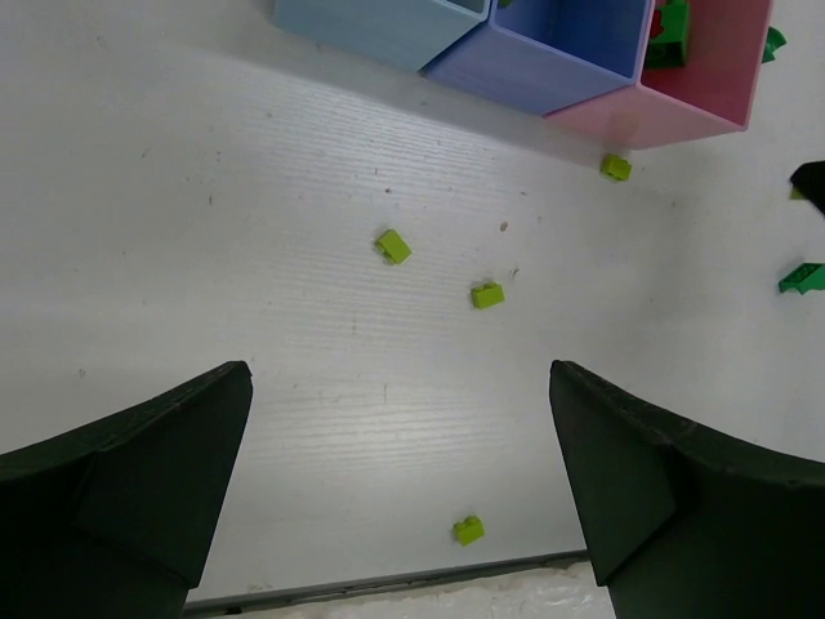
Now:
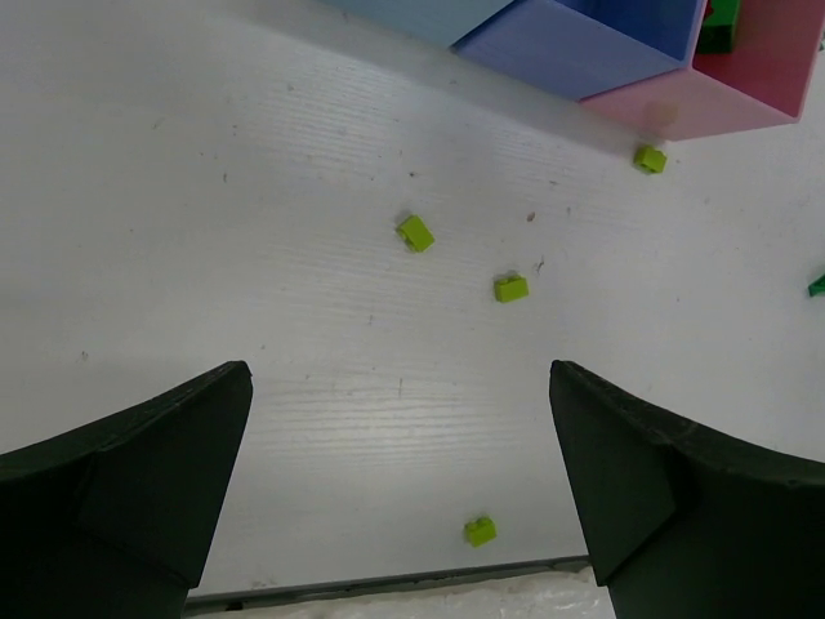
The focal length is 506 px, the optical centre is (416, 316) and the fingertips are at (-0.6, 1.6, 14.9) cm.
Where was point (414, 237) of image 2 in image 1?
[392, 250]
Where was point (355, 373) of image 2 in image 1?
[341, 381]
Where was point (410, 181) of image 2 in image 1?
[386, 197]
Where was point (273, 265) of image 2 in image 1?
[258, 280]
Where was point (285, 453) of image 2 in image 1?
[276, 460]
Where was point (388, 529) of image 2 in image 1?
[379, 530]
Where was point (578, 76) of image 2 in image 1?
[539, 94]
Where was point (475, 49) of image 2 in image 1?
[442, 72]
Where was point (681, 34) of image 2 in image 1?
[631, 52]
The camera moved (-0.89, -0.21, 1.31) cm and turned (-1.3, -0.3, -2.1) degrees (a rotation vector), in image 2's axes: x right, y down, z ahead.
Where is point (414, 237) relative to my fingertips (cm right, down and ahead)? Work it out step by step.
In image 1: (392, 250)
Lens distortion: small
Corrected for the turn = (392, 250) rotated by (1.3, 0.3, 2.1) degrees = (397, 238)
Shift in x = 397 - 414 = -17 px
Pixels from centre = 397 - 416 = -19 px
Depth = (focal length · move right - pixels from centre · move ahead) / shift = (506 · (-0.89) - (-19) · 1.31) / (-17) = (-450.34 - (-24.89)) / (-17) = -425.45 / (-17) = 25.0 cm
Right of the camera = (x - centre x) · depth / focal length = (414 - 416) · 25.0 / 506 = -0.1 cm
Down from the camera = (y - centre y) · depth / focal length = (237 - 316) · 25.0 / 506 = -3.9 cm
Offset = (right, down, depth) - fingertips = (-0.1, -3.9, 25.0) - (-0.6, 1.6, 14.9) = (0.5, -5.5, 10.1) cm
Is that point where the fingertips would close? no
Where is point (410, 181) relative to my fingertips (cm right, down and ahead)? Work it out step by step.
In image 1: (386, 197)
Lens distortion: small
Corrected for the turn = (386, 197) rotated by (1.3, 0.3, 2.1) degrees = (393, 184)
Shift in x = 393 - 410 = -17 px
Pixels from centre = 393 - 416 = -23 px
Depth = (focal length · move right - pixels from centre · move ahead) / shift = (506 · (-0.89) - (-23) · 1.31) / (-17) = (-450.34 - (-30.13)) / (-17) = -420.21 / (-17) = 24.7 cm
Right of the camera = (x - centre x) · depth / focal length = (410 - 416) · 24.7 / 506 = -0.3 cm
Down from the camera = (y - centre y) · depth / focal length = (181 - 316) · 24.7 / 506 = -6.6 cm
Offset = (right, down, depth) - fingertips = (-0.3, -6.6, 24.7) - (-0.6, 1.6, 14.9) = (0.3, -8.2, 9.8) cm
Is that point where the fingertips would close? no
